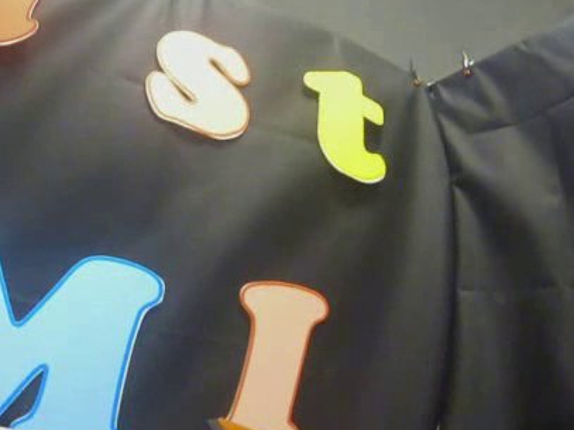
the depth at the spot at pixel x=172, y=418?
Roughly 499 millimeters

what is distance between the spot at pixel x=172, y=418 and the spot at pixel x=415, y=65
Roughly 1085 millimeters

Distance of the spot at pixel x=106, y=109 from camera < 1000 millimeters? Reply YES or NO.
YES

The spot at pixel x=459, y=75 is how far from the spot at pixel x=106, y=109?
Roughly 861 millimeters

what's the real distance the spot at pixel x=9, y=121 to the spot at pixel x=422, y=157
Roughly 774 millimeters

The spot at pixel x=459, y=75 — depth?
Roughly 1023 millimeters

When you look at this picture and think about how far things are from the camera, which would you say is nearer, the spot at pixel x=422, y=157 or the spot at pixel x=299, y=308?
The spot at pixel x=299, y=308

